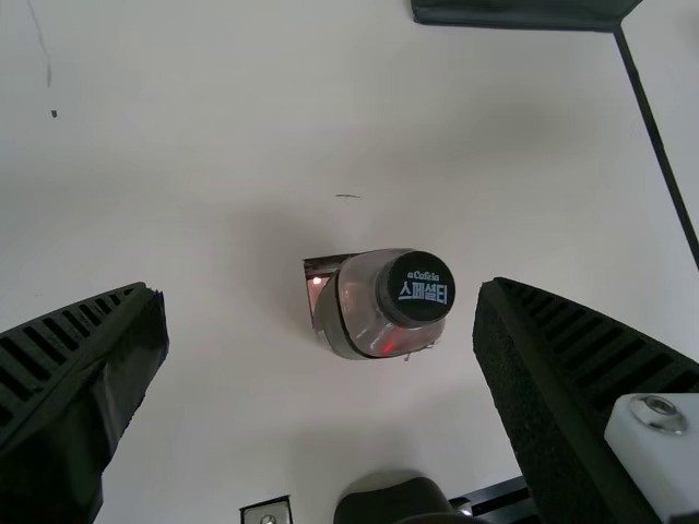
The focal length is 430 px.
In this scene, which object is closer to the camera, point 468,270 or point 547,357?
point 547,357

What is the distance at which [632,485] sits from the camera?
0.193 ft

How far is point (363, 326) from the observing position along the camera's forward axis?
9.33 inches

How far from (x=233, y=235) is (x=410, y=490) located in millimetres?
253

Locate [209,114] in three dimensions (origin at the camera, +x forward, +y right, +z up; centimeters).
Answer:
(38.6, -12.8, 12.8)

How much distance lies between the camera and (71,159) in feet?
1.136

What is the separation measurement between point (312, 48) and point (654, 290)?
1.473 ft

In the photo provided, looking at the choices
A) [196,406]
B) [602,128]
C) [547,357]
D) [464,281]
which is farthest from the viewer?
[602,128]

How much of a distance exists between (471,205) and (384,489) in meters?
0.272

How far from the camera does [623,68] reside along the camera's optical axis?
1.766ft

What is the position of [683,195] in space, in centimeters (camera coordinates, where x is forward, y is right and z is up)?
(51.0, 40.3, 7.2)

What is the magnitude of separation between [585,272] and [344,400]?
0.946 feet

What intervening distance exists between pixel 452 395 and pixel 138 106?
1.237 feet

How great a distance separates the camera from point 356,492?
0.339 metres

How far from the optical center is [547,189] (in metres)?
0.460

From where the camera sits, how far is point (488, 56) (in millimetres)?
487

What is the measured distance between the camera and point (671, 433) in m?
0.060

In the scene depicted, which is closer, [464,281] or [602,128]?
[464,281]

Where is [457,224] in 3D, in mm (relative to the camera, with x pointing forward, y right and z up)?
(422, 106, 31)

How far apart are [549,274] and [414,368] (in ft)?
0.584

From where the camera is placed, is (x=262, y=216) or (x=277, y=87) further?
(x=277, y=87)

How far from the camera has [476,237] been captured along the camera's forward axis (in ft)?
1.389

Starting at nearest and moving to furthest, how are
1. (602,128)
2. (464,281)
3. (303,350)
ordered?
(303,350), (464,281), (602,128)
